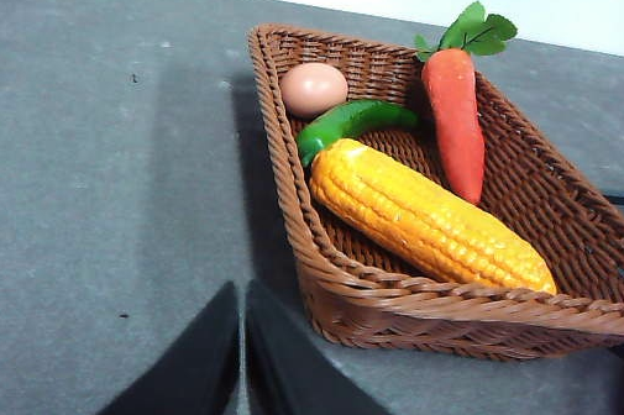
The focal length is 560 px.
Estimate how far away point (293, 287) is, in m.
0.304
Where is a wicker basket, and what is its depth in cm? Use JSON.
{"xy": [366, 299], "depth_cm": 21.9}
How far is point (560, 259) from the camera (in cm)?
31.9
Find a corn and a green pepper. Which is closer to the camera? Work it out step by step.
Corn: at (451, 240), depth: about 28.4 cm
Green pepper: at (358, 116), depth: about 40.9 cm
Depths: 28.4 < 40.9
Answer: corn
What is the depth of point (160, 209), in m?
0.335
